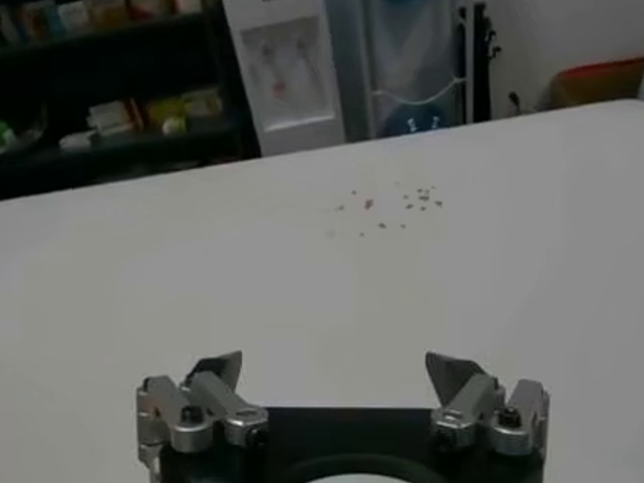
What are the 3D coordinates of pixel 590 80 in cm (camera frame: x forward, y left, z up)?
(181.9, -99.2, 59.6)

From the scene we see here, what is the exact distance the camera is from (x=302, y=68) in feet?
5.034

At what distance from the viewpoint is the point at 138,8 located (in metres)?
1.671

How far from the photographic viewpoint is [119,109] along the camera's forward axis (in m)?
1.851

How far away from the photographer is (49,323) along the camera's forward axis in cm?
43.0

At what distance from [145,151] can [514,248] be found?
1.865m

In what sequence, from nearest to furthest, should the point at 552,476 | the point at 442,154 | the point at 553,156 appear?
1. the point at 552,476
2. the point at 553,156
3. the point at 442,154

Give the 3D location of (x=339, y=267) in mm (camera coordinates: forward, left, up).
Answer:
(423, -15, -23)

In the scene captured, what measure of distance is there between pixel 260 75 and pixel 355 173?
3.620ft

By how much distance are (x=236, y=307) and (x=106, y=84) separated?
1.811 m

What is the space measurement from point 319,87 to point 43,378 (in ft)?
4.433

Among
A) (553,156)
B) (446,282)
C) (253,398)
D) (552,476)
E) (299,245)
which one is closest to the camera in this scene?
(552,476)

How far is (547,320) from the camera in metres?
0.336

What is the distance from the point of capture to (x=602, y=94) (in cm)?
183.7

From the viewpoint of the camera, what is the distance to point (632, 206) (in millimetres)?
420

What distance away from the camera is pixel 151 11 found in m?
1.665

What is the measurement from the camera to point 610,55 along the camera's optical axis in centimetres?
184.2

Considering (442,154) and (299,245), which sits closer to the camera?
(299,245)

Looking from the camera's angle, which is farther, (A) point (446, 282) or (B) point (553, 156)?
(B) point (553, 156)

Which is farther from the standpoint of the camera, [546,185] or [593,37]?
[593,37]

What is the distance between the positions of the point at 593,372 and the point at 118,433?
12.13 inches

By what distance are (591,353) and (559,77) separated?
1.847m

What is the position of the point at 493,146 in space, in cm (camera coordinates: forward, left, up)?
(55.3, -19.3, 10.7)
